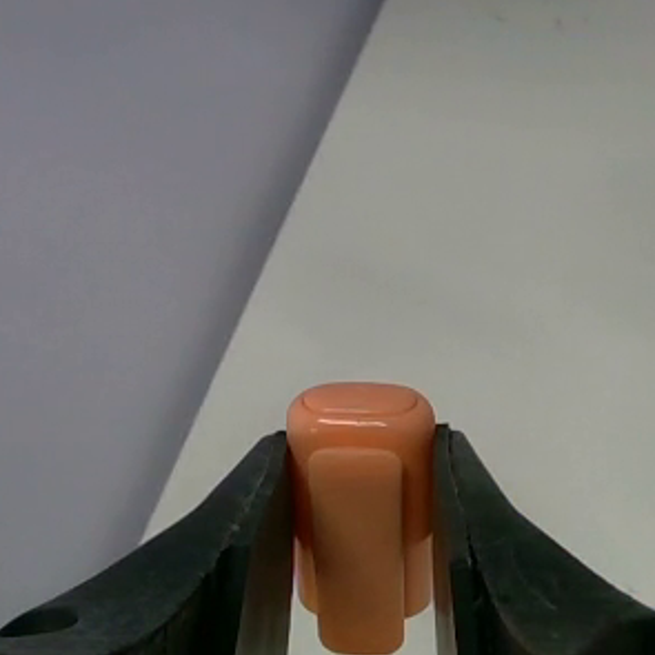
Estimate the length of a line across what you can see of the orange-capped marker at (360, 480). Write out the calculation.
Physical size ≈ 4.6 cm
Opposite edges: (360, 385), (360, 653)
Apparent size = 653 - 385 = 268 px
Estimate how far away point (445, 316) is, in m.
0.513
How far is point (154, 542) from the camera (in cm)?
9.7
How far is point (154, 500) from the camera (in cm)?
67.5
